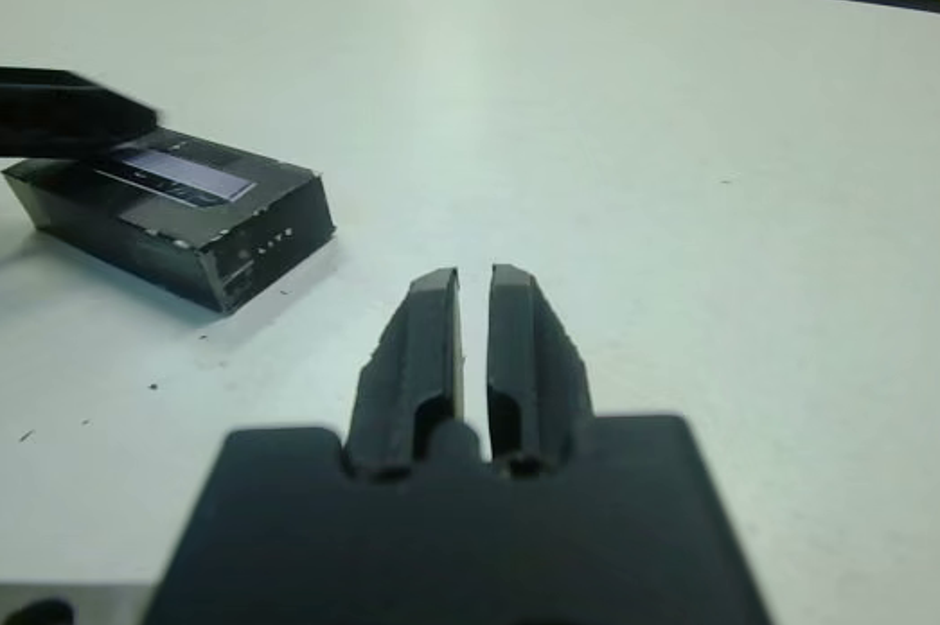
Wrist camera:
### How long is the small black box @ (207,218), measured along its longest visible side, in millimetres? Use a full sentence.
In real life, the small black box @ (207,218) is about 123 millimetres long.

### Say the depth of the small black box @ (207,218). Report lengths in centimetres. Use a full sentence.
The distance from the camera to the small black box @ (207,218) is 17.0 centimetres.

